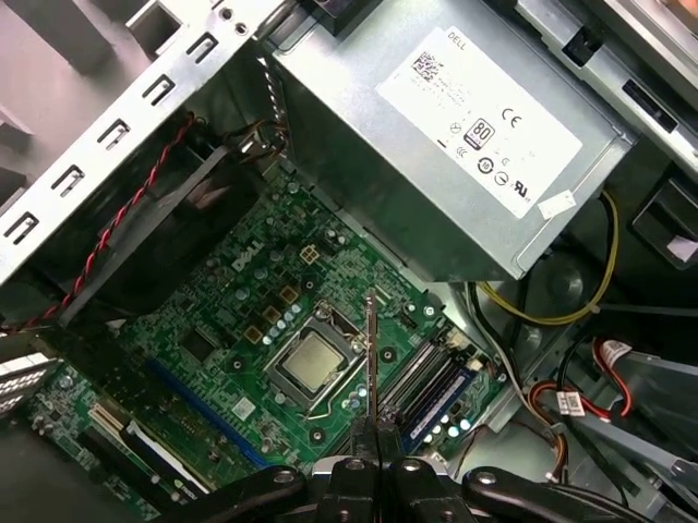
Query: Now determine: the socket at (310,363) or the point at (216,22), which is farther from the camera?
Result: The socket at (310,363).
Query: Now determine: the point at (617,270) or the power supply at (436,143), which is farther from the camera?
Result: The point at (617,270).
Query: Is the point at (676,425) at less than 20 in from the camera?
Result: Yes.
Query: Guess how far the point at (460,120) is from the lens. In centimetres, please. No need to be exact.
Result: 17 cm.
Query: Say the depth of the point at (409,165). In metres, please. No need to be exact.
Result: 0.17 m.
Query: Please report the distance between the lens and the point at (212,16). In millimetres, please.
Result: 154 mm.
